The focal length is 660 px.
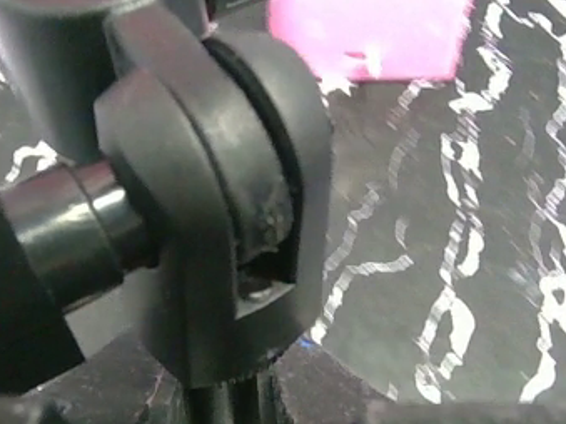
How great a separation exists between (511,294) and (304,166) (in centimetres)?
30.7

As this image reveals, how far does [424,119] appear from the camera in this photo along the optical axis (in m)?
0.391

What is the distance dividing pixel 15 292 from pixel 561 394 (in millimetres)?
317

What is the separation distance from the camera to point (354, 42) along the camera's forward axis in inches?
14.83

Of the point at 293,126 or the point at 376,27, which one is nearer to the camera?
the point at 293,126

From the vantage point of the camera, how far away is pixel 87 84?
2.85 inches

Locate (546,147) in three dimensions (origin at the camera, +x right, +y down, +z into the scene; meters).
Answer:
(0.151, -0.037, 0.387)

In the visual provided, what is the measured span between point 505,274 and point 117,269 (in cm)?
31.6

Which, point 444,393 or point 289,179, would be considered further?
point 444,393

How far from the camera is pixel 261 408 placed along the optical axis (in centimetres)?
9.4

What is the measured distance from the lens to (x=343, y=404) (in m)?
0.076

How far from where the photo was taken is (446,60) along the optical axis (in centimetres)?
39.2

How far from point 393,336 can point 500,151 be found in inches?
5.16

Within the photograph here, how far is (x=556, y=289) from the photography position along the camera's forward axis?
1.133ft

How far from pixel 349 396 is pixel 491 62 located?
0.372m

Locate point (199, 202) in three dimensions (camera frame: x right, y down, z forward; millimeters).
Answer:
(-7, -1, 57)

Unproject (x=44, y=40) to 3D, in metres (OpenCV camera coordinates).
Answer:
(-0.026, -0.018, 0.068)

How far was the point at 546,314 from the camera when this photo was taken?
33.9 cm

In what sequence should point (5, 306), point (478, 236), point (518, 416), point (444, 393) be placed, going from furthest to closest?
point (478, 236) → point (444, 393) → point (5, 306) → point (518, 416)

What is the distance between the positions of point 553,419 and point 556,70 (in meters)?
0.420

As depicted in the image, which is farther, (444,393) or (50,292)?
(444,393)

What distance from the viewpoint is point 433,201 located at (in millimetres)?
365

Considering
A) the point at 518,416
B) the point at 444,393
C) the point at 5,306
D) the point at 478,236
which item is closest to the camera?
the point at 518,416
